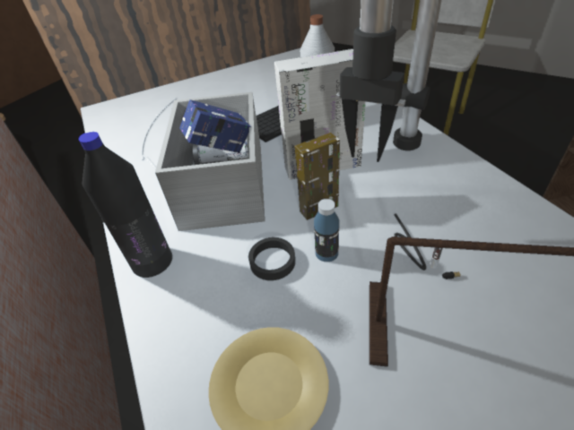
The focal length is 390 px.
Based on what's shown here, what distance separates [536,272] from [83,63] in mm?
1413

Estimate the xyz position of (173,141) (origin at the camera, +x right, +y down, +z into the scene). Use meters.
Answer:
(-0.262, -0.171, 0.891)

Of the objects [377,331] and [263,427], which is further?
[377,331]

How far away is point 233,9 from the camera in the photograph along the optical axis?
1388mm

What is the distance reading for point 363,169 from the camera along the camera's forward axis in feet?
3.254

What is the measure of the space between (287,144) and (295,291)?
35.6 cm

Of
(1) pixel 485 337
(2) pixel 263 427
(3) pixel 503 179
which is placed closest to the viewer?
(2) pixel 263 427

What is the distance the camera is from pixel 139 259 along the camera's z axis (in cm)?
75.3

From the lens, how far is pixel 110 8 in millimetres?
1223

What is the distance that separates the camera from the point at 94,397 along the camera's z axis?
44.60 inches

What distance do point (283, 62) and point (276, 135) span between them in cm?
32.0

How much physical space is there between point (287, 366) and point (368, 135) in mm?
706

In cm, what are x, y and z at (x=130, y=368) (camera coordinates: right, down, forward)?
(-56.7, 55.7, 140.0)

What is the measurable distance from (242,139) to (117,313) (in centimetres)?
108.3

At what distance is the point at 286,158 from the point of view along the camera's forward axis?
0.948m

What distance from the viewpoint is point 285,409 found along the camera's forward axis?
0.585 metres

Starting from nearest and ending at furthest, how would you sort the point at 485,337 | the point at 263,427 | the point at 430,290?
the point at 263,427
the point at 485,337
the point at 430,290

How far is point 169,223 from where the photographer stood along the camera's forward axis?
90.4 cm

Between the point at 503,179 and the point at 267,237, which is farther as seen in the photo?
the point at 503,179

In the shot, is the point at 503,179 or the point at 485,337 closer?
the point at 485,337

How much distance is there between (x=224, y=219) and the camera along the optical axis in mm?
868

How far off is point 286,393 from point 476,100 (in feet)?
8.298

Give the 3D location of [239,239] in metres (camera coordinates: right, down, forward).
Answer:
(-0.106, 0.054, 0.850)
